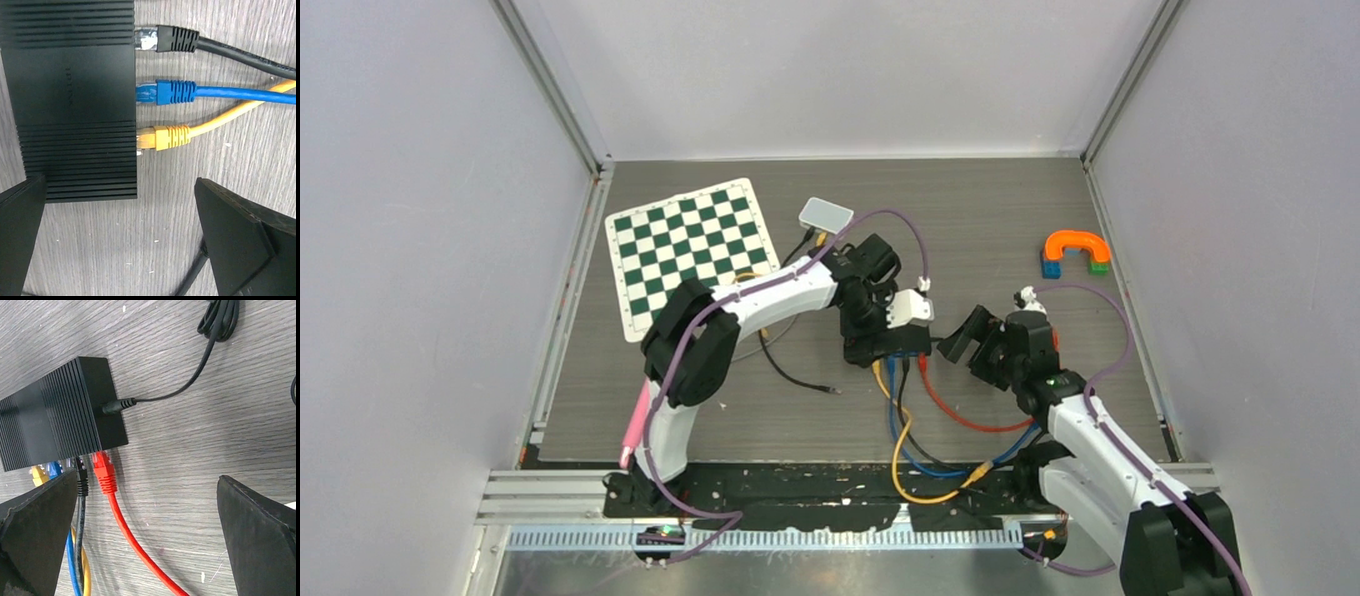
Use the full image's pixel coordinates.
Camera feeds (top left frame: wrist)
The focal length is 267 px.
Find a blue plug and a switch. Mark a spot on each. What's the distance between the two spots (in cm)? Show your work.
Blue plug: at (171, 92), depth ≈ 14.7 cm
Switch: at (73, 92), depth ≈ 13.7 cm
Gap in the image plane ≈ 5.3 cm
Depth gap = 14.7 - 13.7 = 1.0 cm
Straight-line distance = √(gap in the image plane² + depth gap²) = √(5.3² + 1.0²) = 5.4 cm
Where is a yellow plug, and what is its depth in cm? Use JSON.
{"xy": [168, 137], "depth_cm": 16.0}
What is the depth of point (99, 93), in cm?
13.7
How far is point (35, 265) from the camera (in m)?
0.218
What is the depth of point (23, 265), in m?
0.117
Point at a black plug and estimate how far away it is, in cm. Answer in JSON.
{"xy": [175, 39], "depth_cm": 13.7}
